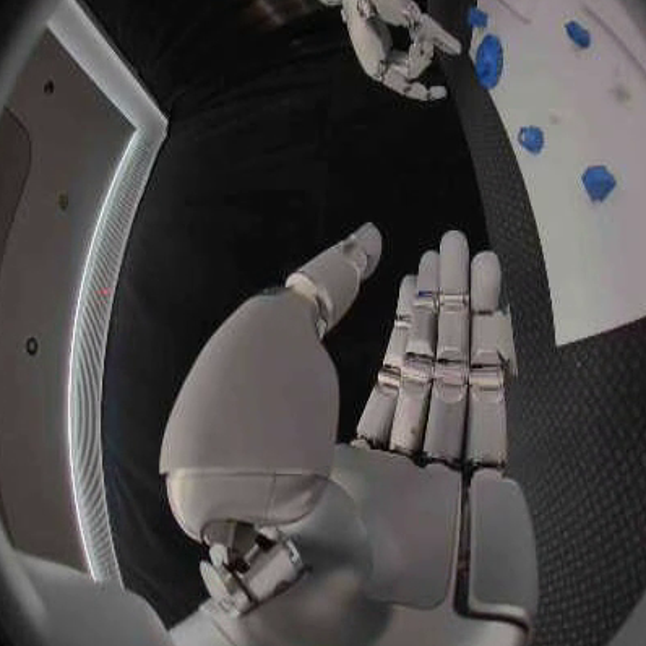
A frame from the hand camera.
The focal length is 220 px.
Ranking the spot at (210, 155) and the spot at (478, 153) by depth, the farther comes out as the spot at (210, 155).
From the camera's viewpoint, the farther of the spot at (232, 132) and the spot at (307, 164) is the spot at (232, 132).
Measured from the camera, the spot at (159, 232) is 968 mm away.
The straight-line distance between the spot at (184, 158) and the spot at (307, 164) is 935 mm.
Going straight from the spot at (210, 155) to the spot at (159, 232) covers 431 mm.
